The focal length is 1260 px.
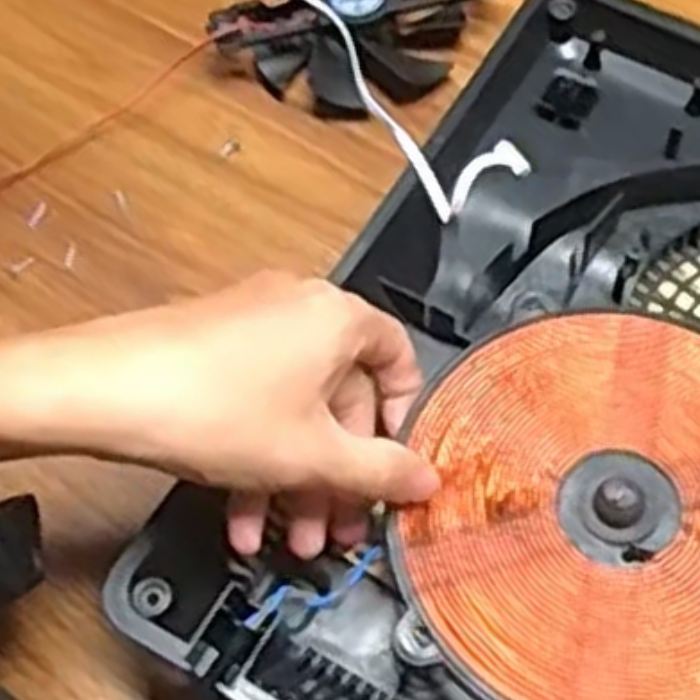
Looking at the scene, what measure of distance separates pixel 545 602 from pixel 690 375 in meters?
0.10

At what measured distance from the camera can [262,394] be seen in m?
0.39

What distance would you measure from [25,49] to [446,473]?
1.181 feet

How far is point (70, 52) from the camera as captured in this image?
2.168 feet

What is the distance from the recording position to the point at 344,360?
0.42m

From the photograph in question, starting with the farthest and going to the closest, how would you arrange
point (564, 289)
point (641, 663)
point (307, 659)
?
point (564, 289)
point (307, 659)
point (641, 663)

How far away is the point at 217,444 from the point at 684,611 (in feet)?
0.54

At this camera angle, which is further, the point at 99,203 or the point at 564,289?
the point at 99,203

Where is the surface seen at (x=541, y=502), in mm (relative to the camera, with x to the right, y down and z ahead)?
(67, 53, 441)

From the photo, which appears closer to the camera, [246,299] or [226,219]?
[246,299]

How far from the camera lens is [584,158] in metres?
0.54

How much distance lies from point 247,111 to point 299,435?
0.843 feet

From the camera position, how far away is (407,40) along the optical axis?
2.004 ft

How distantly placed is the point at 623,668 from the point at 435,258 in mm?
194

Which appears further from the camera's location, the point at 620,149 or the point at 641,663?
the point at 620,149

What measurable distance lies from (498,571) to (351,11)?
0.30 m

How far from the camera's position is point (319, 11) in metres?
0.59

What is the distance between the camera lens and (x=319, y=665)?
452mm

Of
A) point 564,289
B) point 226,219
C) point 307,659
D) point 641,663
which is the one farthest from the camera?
point 226,219

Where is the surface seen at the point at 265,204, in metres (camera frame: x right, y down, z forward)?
(-0.039, -0.067, 0.579)

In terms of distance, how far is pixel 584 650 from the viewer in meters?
0.41

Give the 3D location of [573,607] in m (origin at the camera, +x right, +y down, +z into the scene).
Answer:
(0.074, 0.085, 0.421)

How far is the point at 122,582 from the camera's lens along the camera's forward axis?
1.425 ft
